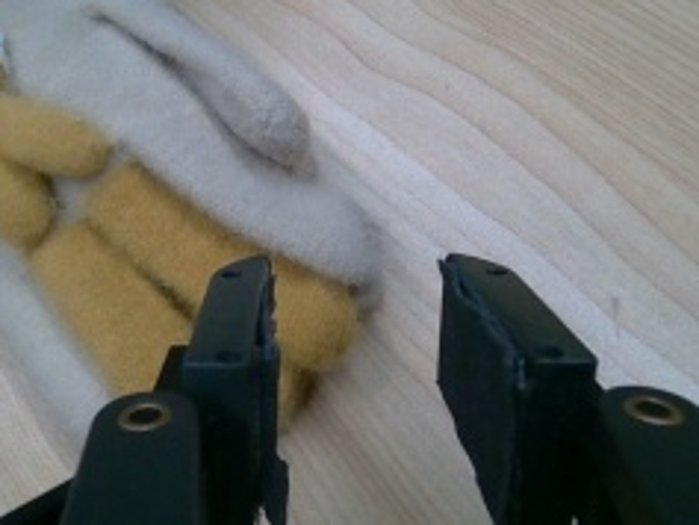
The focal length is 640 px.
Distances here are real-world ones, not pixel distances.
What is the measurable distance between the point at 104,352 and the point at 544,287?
4.07 inches

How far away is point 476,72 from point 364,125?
3.7 centimetres

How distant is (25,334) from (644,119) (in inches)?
6.69

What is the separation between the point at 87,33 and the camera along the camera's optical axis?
0.149 metres

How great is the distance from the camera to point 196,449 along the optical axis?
2.39 inches

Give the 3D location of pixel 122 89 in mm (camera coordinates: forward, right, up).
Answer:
(146, -53, 40)

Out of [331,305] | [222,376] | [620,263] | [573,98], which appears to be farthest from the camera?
[573,98]

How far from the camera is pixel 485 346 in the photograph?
0.082 metres

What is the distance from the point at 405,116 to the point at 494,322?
11.3 cm

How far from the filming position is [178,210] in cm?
14.5

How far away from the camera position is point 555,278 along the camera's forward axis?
6.31 inches

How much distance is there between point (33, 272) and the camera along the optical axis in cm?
14.8

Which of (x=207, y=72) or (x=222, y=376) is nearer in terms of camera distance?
(x=222, y=376)

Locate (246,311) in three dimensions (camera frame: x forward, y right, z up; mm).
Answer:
(82, -13, -6)

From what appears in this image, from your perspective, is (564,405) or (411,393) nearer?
(564,405)

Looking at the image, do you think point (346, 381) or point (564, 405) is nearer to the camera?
point (564, 405)

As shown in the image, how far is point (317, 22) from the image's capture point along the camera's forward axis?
0.659 feet

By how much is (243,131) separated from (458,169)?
61mm

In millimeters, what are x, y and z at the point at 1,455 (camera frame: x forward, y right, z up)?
(147, -83, -46)

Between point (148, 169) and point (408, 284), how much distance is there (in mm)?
68

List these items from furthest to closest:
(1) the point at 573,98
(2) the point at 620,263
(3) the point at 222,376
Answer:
(1) the point at 573,98 → (2) the point at 620,263 → (3) the point at 222,376

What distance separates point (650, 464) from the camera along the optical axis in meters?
0.062

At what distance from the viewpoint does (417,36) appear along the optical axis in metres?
0.196
